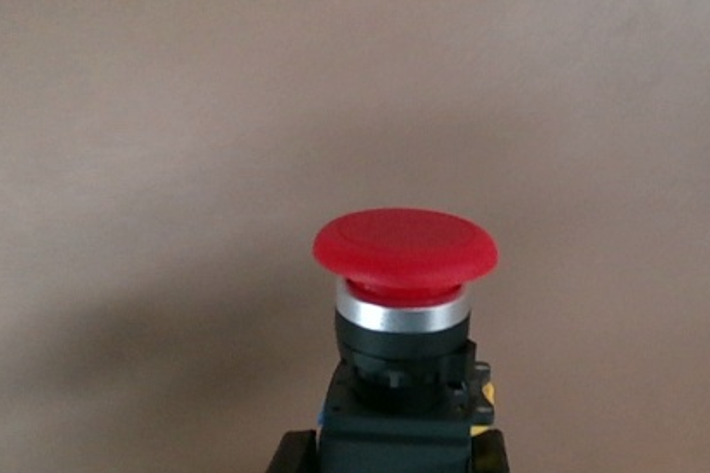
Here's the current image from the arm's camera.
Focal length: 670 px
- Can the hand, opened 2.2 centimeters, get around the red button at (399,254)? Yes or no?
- no
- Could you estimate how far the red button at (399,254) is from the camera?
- about 135 millimeters
